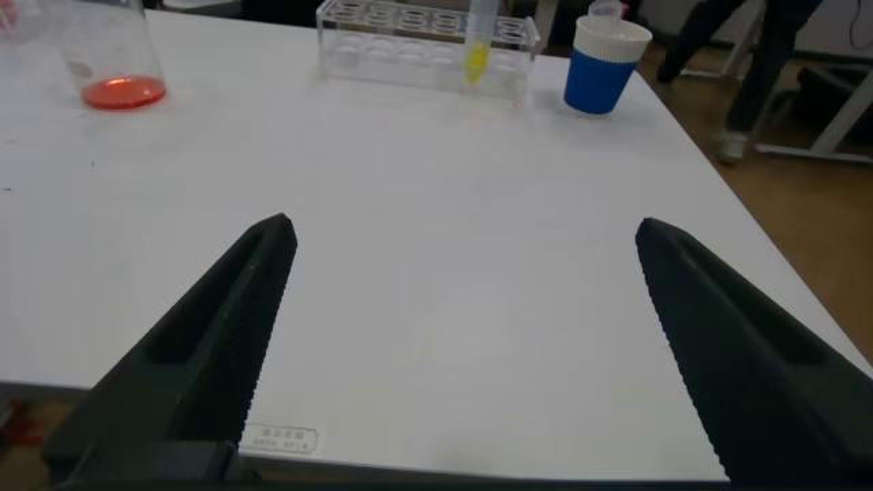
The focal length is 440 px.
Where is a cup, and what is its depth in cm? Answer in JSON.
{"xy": [610, 41], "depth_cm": 43.6}
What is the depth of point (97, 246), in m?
0.291
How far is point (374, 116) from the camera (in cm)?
45.6
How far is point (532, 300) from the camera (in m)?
0.292
